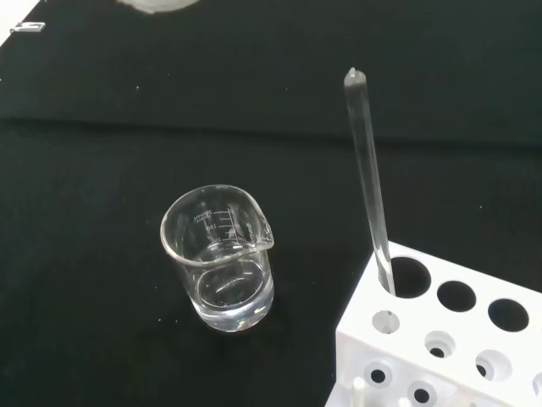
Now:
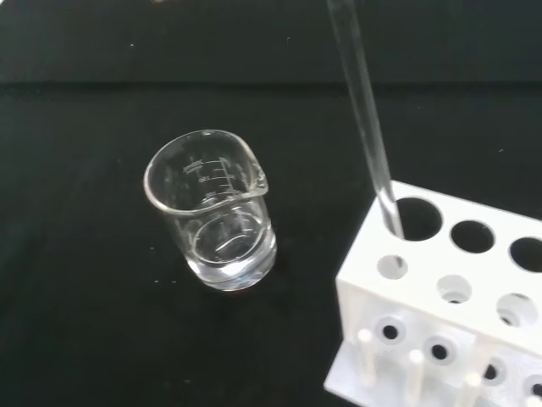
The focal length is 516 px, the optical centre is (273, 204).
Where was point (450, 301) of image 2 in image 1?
[436, 353]
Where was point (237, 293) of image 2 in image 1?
[237, 334]
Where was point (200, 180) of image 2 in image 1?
[207, 227]
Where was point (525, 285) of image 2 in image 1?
[502, 342]
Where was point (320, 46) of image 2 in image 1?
[316, 99]
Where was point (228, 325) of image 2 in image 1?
[227, 364]
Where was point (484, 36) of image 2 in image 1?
[467, 100]
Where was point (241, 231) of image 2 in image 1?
[242, 274]
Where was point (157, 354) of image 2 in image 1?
[160, 390]
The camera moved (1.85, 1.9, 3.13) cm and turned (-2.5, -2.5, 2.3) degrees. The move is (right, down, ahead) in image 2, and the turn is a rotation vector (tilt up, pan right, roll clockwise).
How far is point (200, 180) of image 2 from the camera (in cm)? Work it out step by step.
Same point in image 1: (207, 227)
Lens distortion: small
Corrected for the turn = (207, 227) rotated by (2.5, 2.5, -2.3) degrees = (230, 207)
Disparity in x = 230 − 200 = 30 px
Pixels from centre = 230 − 273 = -43 px
Depth = (focal length × move right − pixels from centre × move ahead) ÷ disparity = (516 × 1.85 − (-43) × 3.13) ÷ 30 = (954.6 − (-134.59)) ÷ 30 = 1089.19 ÷ 30 = 36.3 cm
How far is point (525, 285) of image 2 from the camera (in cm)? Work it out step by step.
Same point in image 1: (502, 342)
Lens distortion: small
Corrected for the turn = (502, 342) rotated by (2.5, 2.5, -2.3) degrees = (532, 311)
Disparity in y = 311 − 285 = 26 px
Pixels from centre = 311 − 204 = 107 px
Depth = (focal length × move down − pixels from centre × move ahead) ÷ disparity = (516 × 1.9 − 107 × 3.13) ÷ 26 = (980.4 − 334.91) ÷ 26 = 645.49 ÷ 26 = 24.8 cm
